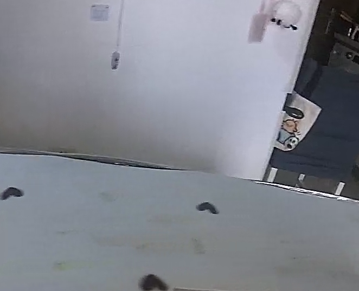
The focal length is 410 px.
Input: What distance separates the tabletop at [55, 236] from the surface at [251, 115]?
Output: ~3.7 ft
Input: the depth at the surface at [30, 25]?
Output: ~4.1 ft
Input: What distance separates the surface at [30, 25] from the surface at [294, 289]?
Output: ~3.9 ft
